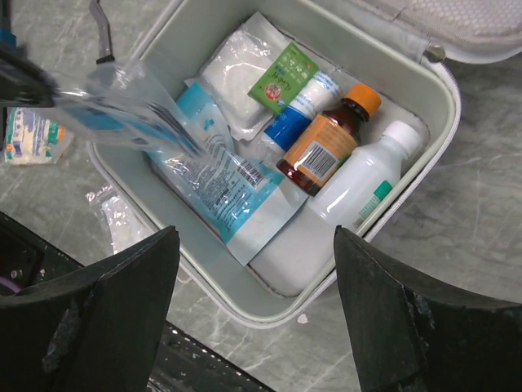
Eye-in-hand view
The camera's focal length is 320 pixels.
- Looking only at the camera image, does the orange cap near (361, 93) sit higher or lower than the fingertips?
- Higher.
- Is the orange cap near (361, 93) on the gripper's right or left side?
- Right.
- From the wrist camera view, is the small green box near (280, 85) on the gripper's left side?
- Nope.
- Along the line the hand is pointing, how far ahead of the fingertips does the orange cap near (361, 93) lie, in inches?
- 6.0 in.
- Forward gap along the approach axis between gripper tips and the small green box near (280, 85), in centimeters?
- 18.1 cm.
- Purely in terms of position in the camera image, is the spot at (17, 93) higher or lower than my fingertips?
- Higher.
